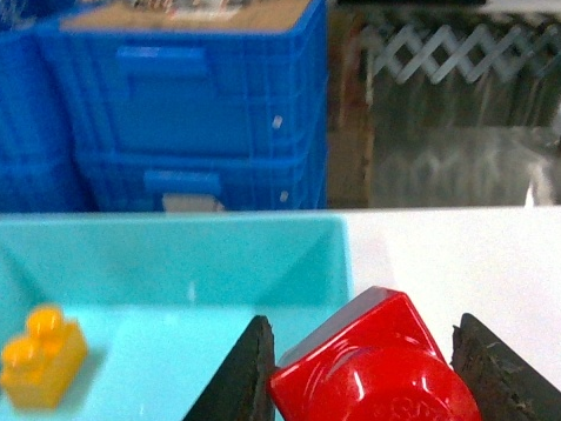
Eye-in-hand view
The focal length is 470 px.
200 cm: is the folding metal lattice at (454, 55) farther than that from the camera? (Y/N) N
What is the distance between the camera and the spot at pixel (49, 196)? 66.5 cm
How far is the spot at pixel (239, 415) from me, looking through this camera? 7.0 cm
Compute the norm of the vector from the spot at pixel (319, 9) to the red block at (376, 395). 74.0 cm
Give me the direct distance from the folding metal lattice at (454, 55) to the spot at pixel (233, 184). 105.5 cm
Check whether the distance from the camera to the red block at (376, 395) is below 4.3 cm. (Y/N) N
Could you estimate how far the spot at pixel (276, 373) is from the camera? 8.3 cm
